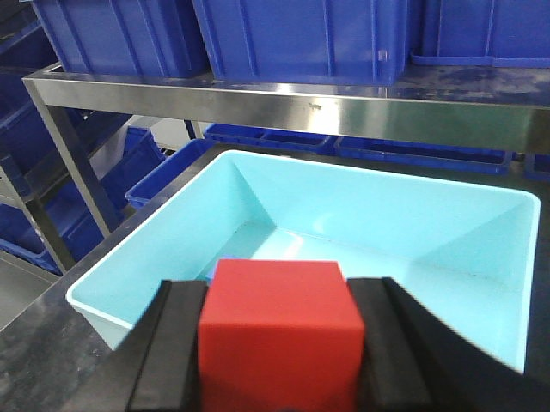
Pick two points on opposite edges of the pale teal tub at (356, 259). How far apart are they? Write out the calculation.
Physical span ≈ 32.7 cm
Edges: (118, 246), (532, 269)
Apparent span = sqrt((532 - 118)^2 + (269 - 246)^2) = 415 px
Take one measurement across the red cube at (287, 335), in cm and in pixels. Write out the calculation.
Physical span ≈ 3.3 cm
Edges: (198, 335), (363, 335)
Apparent span = 363 - 198 = 165 px
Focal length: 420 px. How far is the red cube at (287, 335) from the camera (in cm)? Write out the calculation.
Depth = focal length * physical span / apparent span = 420 * 3.3 / 165 = 8.4 cm
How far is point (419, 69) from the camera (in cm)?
62.9
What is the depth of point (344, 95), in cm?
56.2
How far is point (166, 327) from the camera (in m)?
0.091
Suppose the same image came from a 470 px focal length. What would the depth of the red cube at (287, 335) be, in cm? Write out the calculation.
Depth = focal length * physical span / apparent span = 470 * 3.3 / 165 = 9.4 cm
